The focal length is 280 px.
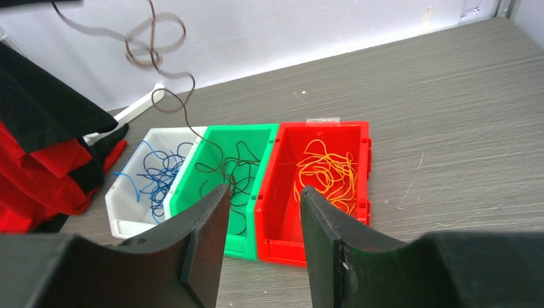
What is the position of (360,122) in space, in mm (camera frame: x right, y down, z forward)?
(118, -45, 354)

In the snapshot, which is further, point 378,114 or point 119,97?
point 119,97

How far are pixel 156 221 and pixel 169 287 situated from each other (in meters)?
0.42

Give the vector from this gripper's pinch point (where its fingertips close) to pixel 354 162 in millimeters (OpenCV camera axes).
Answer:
(115, -12, 214)

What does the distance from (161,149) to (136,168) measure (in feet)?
0.17

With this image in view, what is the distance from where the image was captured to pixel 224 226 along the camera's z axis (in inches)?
5.07

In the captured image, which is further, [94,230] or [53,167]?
[94,230]

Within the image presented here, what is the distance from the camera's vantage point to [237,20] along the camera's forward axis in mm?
583

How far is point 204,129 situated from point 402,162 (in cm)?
29.8

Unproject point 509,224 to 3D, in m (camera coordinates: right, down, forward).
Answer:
(0.265, 0.074, 0.302)

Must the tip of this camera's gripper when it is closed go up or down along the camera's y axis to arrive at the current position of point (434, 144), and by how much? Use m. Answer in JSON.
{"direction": "up", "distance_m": 0.037}

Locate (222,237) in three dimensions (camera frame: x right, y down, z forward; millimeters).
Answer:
(-20, 35, 123)

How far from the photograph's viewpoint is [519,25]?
19.84 inches

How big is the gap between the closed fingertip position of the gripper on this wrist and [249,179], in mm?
294

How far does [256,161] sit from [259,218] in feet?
0.51

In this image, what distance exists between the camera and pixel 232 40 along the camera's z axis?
617 mm

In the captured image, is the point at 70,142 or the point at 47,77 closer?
the point at 47,77

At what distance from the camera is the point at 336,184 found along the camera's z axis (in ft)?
1.25

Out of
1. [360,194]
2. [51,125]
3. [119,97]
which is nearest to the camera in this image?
[360,194]

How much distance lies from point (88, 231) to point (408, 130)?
0.56m

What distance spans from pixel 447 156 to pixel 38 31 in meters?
0.85

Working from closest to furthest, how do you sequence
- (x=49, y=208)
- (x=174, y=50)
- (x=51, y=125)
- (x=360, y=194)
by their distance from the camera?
(x=360, y=194) < (x=51, y=125) < (x=49, y=208) < (x=174, y=50)

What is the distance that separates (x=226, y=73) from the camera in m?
0.68

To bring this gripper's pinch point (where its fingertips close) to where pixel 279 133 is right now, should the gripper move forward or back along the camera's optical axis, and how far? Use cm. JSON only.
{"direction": "forward", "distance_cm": 23.3}

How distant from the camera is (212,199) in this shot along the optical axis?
0.389 feet

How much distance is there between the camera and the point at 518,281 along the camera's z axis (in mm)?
31

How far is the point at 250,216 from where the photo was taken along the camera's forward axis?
31.9 centimetres
